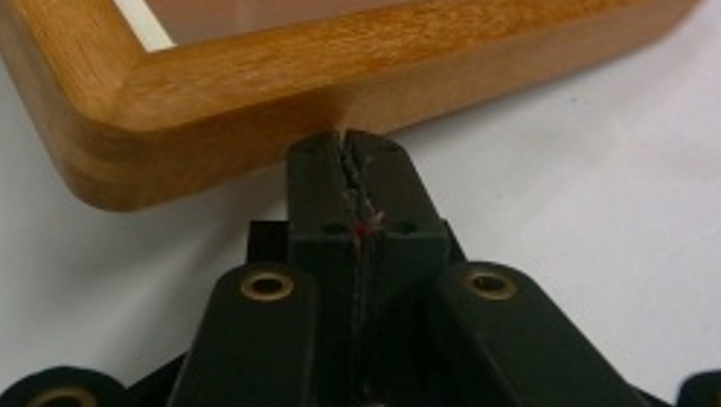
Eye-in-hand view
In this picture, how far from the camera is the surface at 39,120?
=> 8.5 centimeters
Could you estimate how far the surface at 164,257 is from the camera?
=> 13.1 centimeters
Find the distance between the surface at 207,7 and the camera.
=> 9.7 centimeters
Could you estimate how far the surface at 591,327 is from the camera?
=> 13.8 centimeters
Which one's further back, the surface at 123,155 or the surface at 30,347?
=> The surface at 30,347
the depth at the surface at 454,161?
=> 15.4 centimeters
